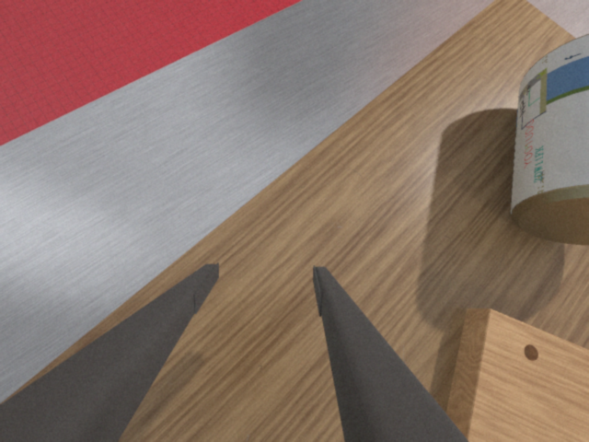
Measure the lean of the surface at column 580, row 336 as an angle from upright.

About 90°

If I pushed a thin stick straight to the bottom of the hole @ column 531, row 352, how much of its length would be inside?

About 0.5 cm

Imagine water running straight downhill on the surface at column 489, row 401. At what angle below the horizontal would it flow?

About 0°

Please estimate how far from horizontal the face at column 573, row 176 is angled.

About 59°

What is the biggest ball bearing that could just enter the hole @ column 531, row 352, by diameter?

About 0.8 cm

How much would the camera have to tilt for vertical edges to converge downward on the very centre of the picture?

About 18°

